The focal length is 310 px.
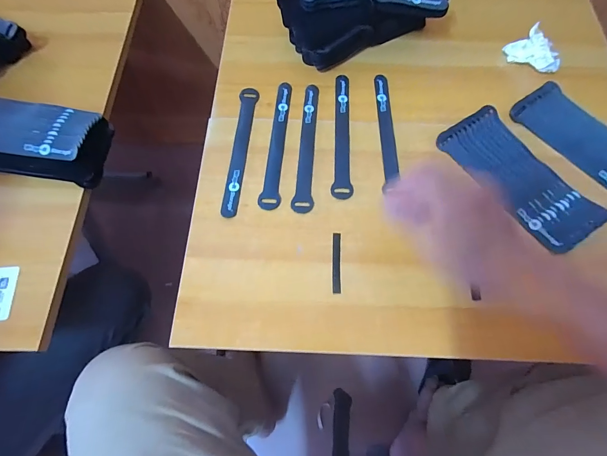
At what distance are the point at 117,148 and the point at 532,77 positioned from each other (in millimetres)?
962

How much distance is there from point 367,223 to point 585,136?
0.329m

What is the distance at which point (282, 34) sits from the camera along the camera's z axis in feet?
1.560

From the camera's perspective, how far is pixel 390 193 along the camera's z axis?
391 mm

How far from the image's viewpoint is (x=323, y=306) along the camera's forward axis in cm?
34.5

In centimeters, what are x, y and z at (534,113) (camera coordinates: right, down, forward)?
(31.7, -15.7, 42.9)

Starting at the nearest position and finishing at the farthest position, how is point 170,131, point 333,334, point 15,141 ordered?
1. point 333,334
2. point 15,141
3. point 170,131

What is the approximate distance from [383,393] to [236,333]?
58.3 cm

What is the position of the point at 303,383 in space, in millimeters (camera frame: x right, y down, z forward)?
(0, 384, 771)

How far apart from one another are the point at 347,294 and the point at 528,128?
34.4 centimetres

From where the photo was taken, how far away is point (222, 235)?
14.73 inches

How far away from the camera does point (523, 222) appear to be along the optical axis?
38.0cm

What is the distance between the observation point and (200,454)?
314 mm

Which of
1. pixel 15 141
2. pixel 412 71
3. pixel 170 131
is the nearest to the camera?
pixel 15 141

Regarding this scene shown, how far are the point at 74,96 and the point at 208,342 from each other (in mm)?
446

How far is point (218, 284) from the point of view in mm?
354

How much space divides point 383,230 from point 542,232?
187 millimetres

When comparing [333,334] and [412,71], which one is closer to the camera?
[333,334]

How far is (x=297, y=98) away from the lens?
0.446 m

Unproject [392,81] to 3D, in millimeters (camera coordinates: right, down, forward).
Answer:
(130, -215, 458)

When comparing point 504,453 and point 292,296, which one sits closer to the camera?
point 292,296

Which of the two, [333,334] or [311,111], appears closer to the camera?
[333,334]

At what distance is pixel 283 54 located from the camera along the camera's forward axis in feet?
1.538
